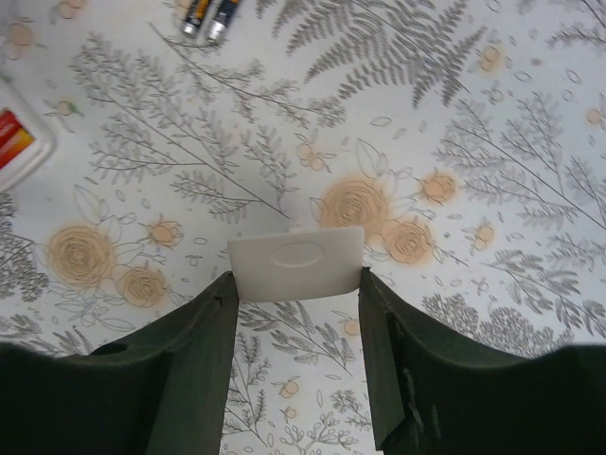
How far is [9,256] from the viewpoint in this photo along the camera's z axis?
0.23 metres

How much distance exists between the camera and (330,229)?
13.1 cm

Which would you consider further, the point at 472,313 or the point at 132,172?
the point at 472,313

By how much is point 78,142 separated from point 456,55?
229mm

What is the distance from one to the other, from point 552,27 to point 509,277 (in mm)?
155

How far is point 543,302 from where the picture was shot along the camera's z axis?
0.832ft

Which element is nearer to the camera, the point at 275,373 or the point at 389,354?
the point at 389,354

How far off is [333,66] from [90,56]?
0.452ft

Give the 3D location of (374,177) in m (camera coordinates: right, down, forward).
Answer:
(0.044, -0.033, 0.230)

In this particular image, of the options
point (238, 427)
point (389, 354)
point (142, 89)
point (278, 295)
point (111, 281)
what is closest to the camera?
point (389, 354)

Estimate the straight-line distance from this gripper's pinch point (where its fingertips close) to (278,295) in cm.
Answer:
1.1

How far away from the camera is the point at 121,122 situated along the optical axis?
8.47 inches

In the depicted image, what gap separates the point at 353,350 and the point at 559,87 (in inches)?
8.27

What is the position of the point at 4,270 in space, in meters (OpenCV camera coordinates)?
(-0.186, 0.024, 0.228)

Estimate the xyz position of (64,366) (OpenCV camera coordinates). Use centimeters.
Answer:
(-2.7, 1.5, 4.2)

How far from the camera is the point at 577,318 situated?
257mm

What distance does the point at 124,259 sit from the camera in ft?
0.76

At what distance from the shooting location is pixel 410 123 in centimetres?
22.5

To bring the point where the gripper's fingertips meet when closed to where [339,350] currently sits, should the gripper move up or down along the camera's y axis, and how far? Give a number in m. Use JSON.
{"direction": "down", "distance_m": 0.061}

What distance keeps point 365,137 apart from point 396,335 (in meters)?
0.16

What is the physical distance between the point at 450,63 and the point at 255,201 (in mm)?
142

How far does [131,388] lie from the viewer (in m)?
0.05

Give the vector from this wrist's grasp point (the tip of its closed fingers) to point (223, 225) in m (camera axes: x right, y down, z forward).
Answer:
(-0.048, -0.023, 0.081)

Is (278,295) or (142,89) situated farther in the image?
(142,89)

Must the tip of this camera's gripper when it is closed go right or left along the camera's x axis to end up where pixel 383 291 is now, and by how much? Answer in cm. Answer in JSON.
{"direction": "right", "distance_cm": 2.7}

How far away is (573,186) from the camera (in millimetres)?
238

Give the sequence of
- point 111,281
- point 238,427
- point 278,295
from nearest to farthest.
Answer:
1. point 278,295
2. point 111,281
3. point 238,427
